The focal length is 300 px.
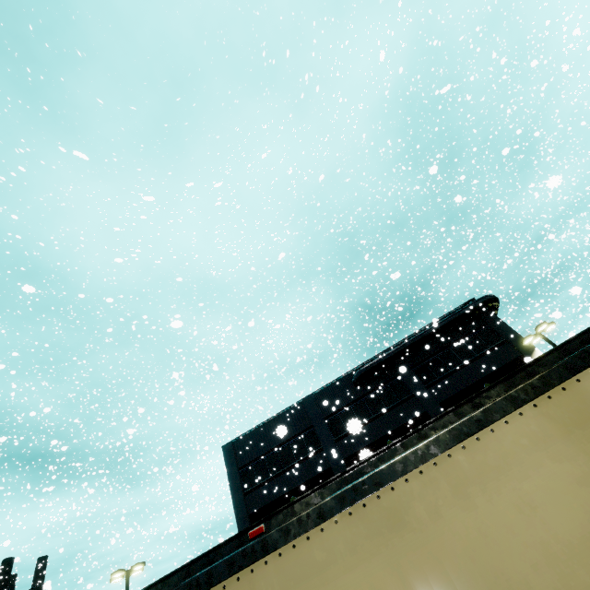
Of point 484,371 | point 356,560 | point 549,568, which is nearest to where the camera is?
point 549,568

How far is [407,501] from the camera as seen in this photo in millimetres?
2090

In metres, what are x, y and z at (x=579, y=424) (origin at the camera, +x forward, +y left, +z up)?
(2.00, -1.93, -0.88)

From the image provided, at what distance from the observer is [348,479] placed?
2.33 meters

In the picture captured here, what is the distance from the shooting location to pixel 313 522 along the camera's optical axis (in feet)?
7.25

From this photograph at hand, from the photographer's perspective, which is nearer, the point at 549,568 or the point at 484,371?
the point at 549,568

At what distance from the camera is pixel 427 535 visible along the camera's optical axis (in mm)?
1951

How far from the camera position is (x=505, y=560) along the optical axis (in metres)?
1.76

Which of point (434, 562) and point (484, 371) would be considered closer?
point (434, 562)

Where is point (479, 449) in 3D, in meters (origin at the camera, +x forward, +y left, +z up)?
(2.12, -1.33, -1.11)

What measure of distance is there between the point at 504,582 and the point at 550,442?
2.94ft

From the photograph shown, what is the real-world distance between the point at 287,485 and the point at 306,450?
2727mm

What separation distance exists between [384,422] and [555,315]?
19562 mm

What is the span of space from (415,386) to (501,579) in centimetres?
2283

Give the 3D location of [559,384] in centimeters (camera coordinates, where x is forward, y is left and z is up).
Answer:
(216, -194, -66)

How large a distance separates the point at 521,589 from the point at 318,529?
122cm

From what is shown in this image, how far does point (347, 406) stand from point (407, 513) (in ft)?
75.8

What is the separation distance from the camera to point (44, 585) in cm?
742

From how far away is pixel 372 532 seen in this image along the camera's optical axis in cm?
206

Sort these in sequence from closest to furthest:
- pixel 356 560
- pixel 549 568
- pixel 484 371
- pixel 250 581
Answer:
pixel 549 568, pixel 356 560, pixel 250 581, pixel 484 371

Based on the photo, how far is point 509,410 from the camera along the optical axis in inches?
85.7

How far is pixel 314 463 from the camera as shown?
72.3 ft

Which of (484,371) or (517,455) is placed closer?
(517,455)
